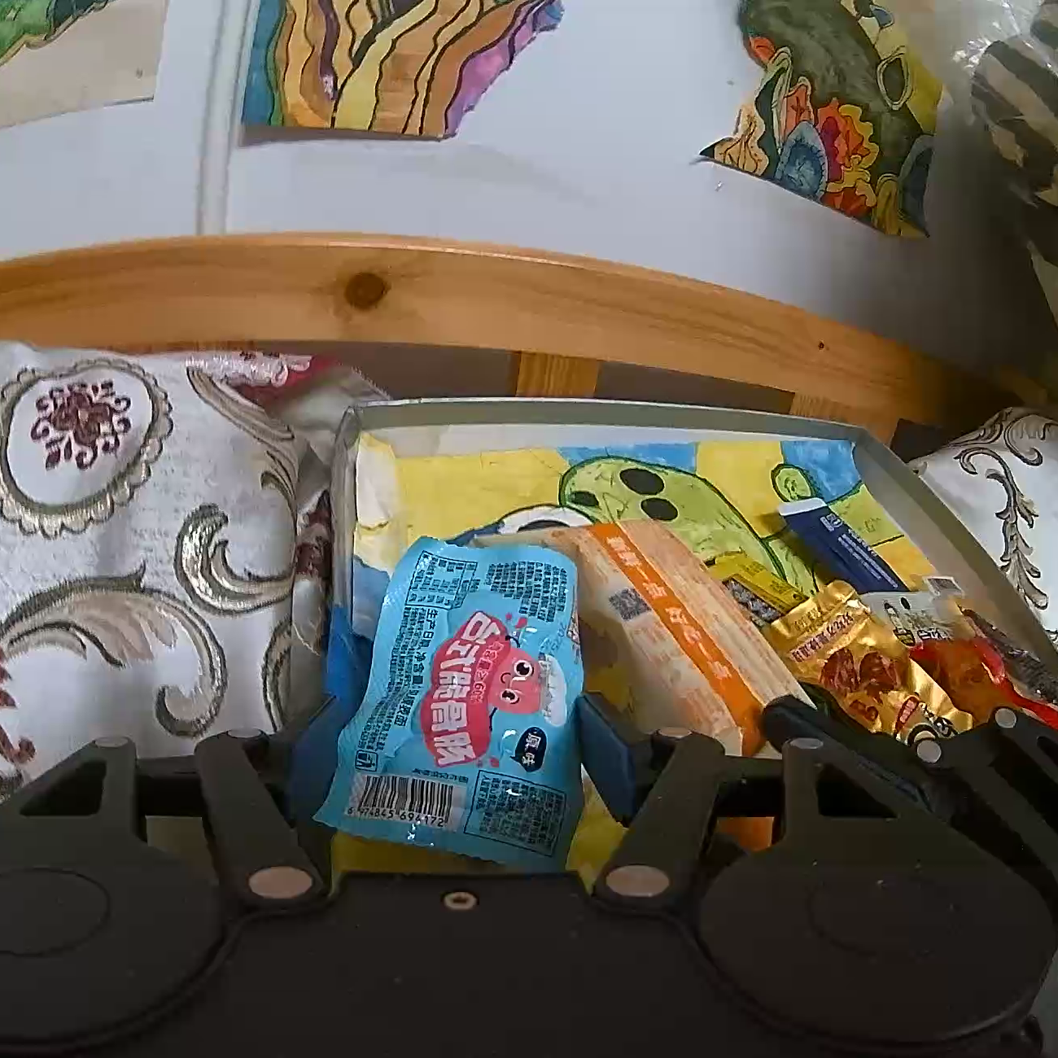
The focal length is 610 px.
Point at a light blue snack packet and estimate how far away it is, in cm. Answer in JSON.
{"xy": [460, 747], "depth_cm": 13.4}
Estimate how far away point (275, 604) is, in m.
0.186
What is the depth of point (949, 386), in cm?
35.3
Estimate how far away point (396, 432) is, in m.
0.306
